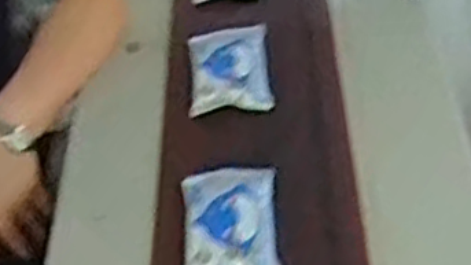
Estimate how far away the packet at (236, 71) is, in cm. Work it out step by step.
Endpoints: (246, 26), (247, 111)
True size ≈ 9.7 cm
Size in the image = √((247 − 246)² + (111 − 26)²) = 85 px
Focal length ≈ 840 px
Distance = focal length × true size / size in the image = 840 × 9.7 / 85 = 95.9 cm
